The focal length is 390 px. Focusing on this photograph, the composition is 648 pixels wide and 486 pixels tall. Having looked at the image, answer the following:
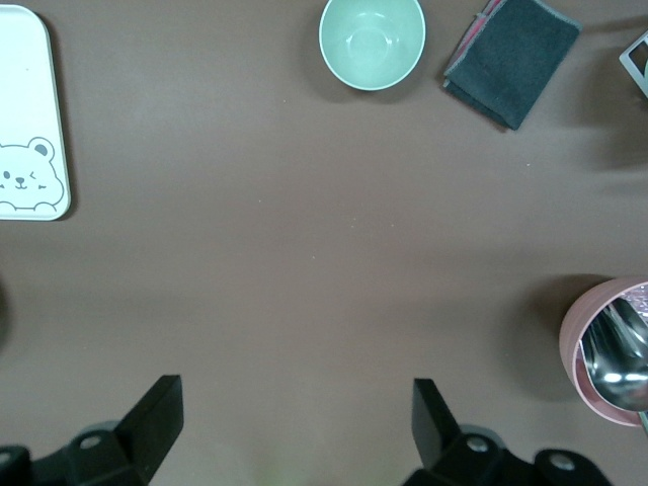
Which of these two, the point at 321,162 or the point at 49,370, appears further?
the point at 49,370

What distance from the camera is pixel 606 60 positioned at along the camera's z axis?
482 millimetres

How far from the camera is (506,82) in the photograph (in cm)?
47.1

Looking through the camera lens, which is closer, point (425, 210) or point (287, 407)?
point (425, 210)

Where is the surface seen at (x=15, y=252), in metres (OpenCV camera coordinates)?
(-0.442, 0.011, 0.552)

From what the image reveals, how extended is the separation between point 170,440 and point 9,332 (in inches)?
23.94

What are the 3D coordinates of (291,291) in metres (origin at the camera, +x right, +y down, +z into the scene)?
(-0.050, 0.066, 0.555)

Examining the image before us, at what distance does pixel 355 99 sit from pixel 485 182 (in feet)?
0.663

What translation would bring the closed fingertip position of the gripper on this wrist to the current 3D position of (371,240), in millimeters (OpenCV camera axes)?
(71, -65, 373)

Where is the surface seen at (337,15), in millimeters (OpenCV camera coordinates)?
(13, -265, 450)

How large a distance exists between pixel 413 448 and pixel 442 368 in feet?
0.468

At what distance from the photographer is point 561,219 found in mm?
525

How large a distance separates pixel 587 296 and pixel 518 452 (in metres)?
0.275

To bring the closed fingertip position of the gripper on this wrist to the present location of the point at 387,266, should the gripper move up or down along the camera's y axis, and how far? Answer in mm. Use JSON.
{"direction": "up", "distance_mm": 29}

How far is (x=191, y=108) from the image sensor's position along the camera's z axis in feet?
1.655

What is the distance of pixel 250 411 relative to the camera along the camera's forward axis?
59.8cm

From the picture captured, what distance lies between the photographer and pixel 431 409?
12.3cm

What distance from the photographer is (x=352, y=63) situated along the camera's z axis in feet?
1.561

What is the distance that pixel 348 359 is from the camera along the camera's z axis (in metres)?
0.576

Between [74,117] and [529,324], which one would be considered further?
[529,324]

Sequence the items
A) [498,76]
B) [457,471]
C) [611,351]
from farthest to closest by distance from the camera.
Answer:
1. [611,351]
2. [498,76]
3. [457,471]

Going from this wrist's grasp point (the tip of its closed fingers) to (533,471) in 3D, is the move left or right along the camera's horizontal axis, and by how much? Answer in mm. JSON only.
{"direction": "right", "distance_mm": 63}

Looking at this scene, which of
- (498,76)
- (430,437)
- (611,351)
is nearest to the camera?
(430,437)

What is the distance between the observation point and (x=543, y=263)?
53.8cm

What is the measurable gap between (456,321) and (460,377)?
0.089 m

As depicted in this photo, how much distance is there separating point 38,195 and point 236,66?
32.4cm

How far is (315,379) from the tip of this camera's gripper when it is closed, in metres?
0.443
